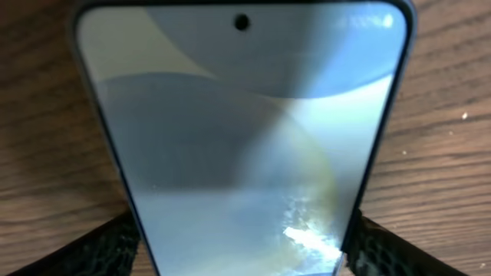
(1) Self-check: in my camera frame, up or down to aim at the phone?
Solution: up
